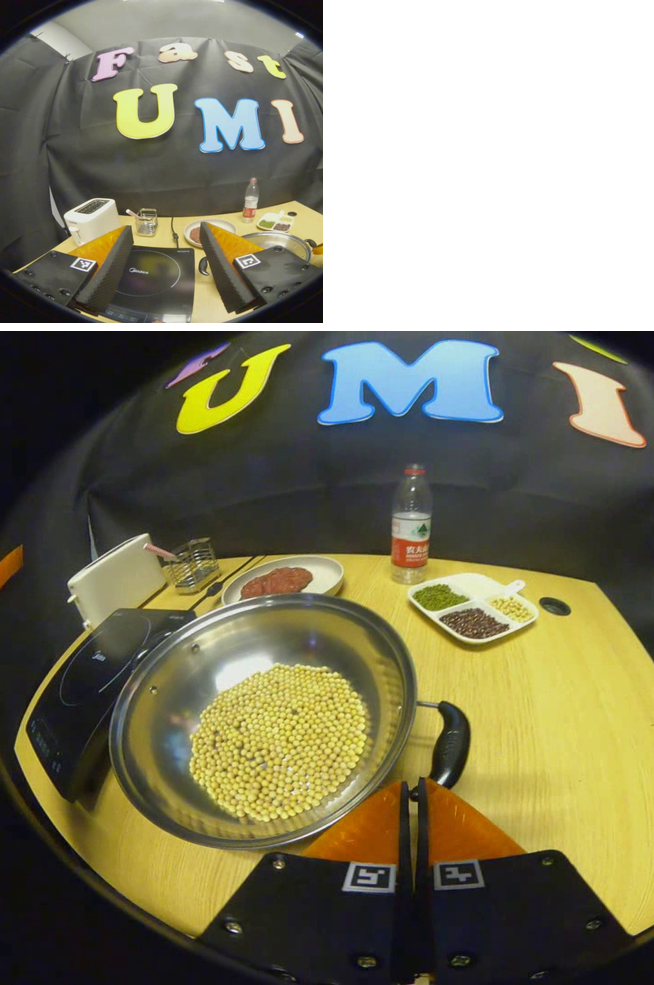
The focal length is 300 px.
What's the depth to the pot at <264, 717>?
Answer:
I'd say 251 millimeters.
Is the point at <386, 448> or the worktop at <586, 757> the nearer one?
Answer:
The worktop at <586, 757>, I think.
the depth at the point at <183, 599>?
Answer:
About 532 millimeters.
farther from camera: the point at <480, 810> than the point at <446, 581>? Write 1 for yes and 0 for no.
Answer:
0
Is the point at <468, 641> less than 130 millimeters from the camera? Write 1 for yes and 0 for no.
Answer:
0
